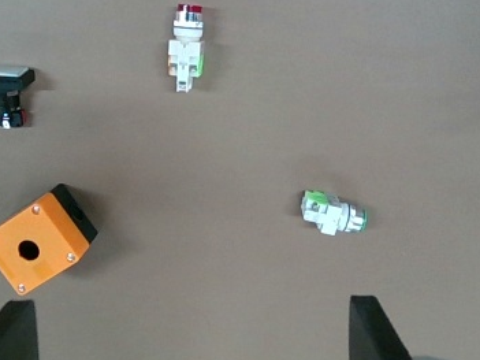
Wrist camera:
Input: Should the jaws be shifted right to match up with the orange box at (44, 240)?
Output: no
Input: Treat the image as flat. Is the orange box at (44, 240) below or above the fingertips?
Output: above
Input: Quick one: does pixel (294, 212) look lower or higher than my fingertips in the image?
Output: higher
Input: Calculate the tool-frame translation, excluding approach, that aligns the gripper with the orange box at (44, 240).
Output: left: 0.172 m and down: 0.096 m
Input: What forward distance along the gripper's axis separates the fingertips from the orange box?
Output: 0.346 m
